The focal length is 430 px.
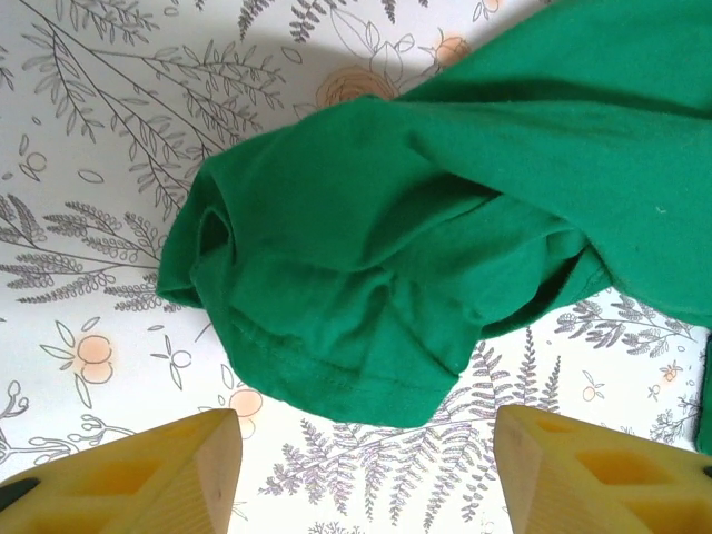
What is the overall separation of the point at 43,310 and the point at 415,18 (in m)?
0.191

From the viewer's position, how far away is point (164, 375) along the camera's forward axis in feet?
0.528

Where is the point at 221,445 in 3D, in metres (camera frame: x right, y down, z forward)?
(-0.027, 0.034, 0.084)

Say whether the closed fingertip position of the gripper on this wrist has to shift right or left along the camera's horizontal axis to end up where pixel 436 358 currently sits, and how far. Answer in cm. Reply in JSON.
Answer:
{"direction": "right", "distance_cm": 2.9}

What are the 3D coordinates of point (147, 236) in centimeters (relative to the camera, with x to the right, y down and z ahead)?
(-7.8, -1.2, 15.8)

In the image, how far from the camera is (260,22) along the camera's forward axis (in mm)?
172

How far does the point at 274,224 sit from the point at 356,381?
0.065 meters

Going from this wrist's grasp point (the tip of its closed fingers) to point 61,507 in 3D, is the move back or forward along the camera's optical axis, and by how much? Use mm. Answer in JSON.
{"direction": "back", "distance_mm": 35}

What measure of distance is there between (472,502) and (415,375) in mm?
88

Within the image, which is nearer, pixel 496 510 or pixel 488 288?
pixel 488 288

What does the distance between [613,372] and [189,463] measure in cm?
24.0

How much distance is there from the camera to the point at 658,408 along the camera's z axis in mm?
251

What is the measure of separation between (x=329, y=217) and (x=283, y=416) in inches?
3.38

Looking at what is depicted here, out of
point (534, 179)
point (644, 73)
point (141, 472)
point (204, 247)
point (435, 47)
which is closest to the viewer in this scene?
point (141, 472)

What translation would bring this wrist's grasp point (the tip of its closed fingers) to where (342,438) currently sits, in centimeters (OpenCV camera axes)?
(-0.9, 3.9, 9.1)

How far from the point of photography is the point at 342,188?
146mm

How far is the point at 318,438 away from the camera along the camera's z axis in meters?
0.181

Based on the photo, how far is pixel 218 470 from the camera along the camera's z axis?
0.082 meters

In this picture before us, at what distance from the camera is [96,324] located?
0.502 ft

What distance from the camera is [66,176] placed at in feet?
0.490

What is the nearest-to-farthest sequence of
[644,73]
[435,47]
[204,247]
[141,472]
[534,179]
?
[141,472], [204,247], [534,179], [435,47], [644,73]

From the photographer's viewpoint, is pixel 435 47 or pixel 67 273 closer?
pixel 67 273

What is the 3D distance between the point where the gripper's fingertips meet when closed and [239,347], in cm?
6.9

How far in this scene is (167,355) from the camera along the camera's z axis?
0.528 feet

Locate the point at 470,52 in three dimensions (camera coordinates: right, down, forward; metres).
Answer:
(0.052, -0.102, 0.205)

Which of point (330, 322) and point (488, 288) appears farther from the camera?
point (488, 288)

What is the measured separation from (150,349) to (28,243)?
0.054 m
